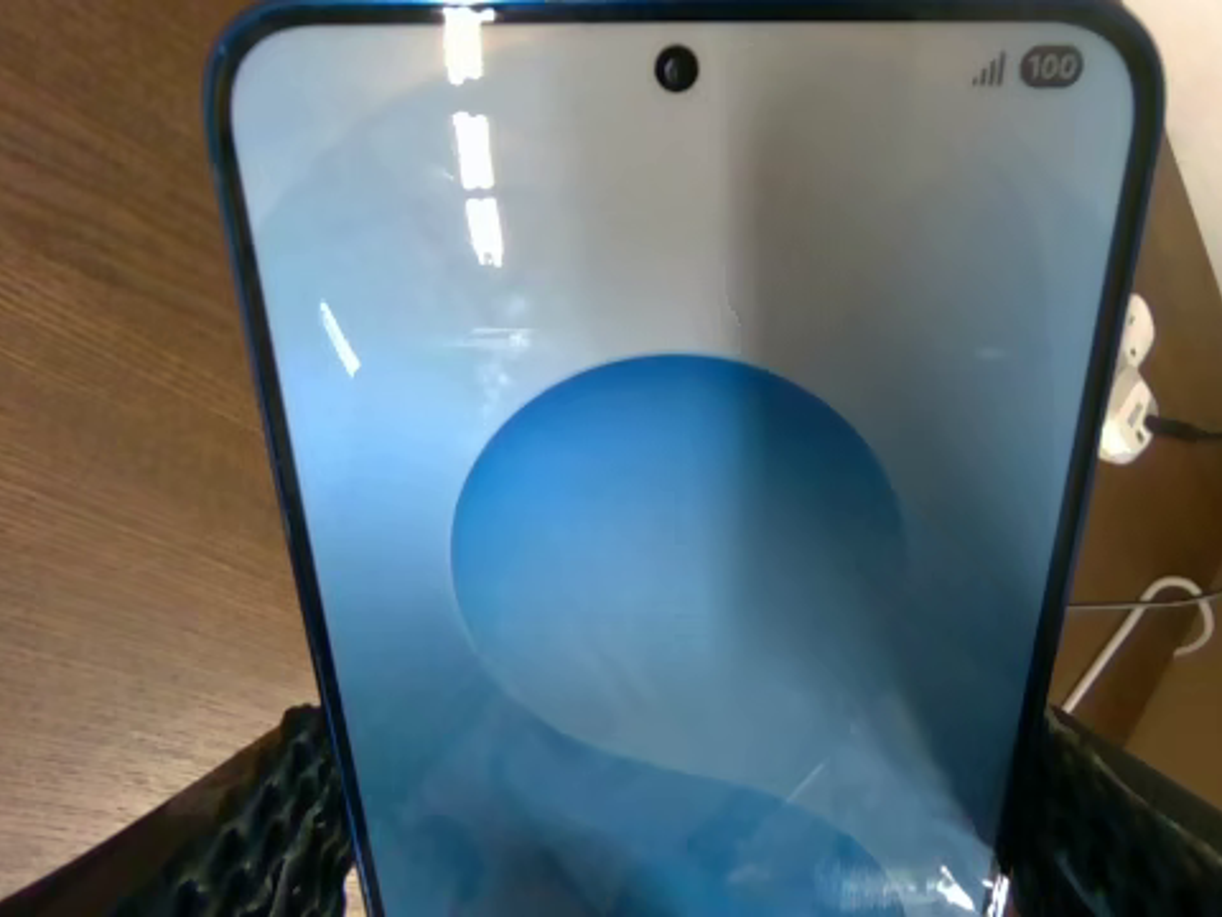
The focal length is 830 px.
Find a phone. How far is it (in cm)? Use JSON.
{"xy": [683, 255], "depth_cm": 7.0}
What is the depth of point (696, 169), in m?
0.068
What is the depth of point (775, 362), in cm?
7.3
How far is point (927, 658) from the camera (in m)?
0.084
